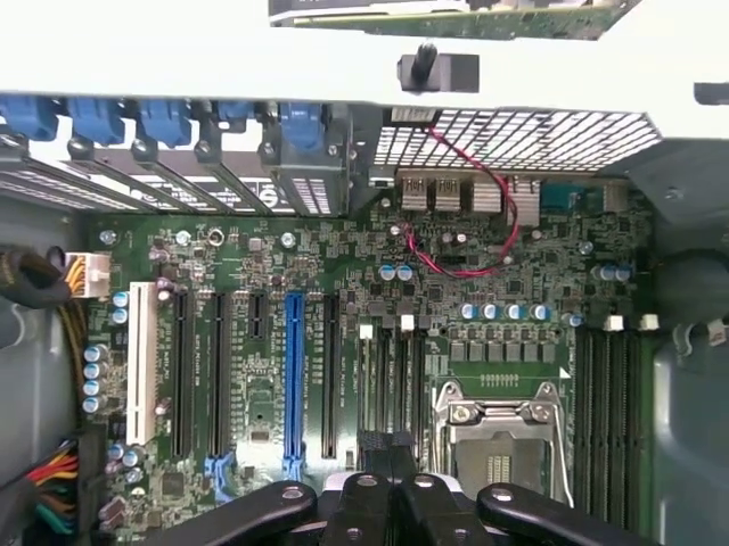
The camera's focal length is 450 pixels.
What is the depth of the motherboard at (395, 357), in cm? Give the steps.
True size ≈ 30.2 cm
Edges: (87, 376), (629, 344)
Size in pixels = √((629 − 87)² + (376 − 344)²) = 543 px
Depth = focal length × true size / size in pixels = 450 × 30.2 / 543 = 25.0 cm
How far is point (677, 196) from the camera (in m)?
0.192
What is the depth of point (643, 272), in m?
0.261
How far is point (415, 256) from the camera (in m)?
0.255
